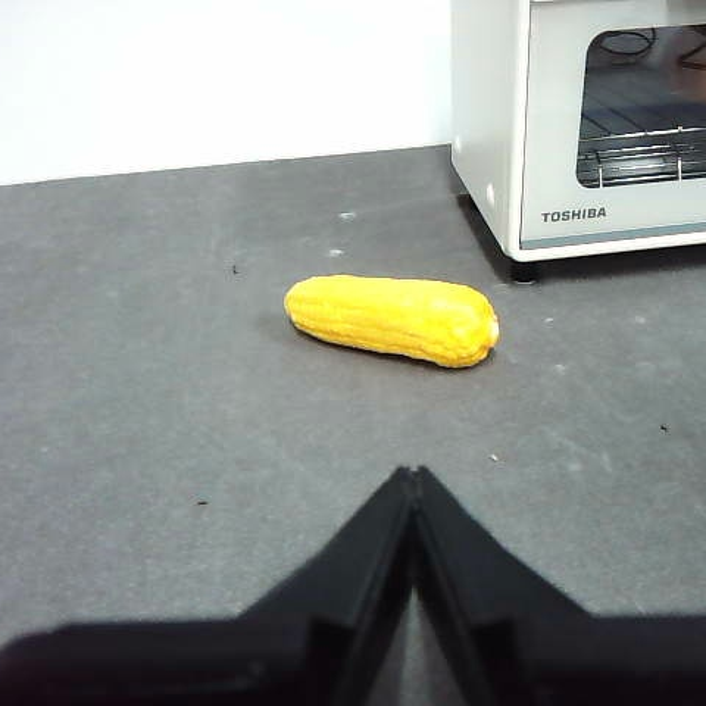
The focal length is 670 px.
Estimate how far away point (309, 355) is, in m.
0.393
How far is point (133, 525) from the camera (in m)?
0.286
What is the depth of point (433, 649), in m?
0.232
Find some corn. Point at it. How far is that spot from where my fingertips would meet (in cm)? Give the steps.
Where the fingertips would meet: pixel (416, 514), depth ≈ 12.3 cm
Corn: pixel (427, 319), depth ≈ 35.5 cm
Forward = object depth − fingertip depth = 35.5 − 12.3 = 23.2 cm
Right of the fingertips ≈ 0.8 cm
Down from the fingertips ≈ -4.8 cm
Straight-line distance = √(forward² + right² + down²) = √(23.2² + 0.8² + (-4.8)²) = 23.7 cm
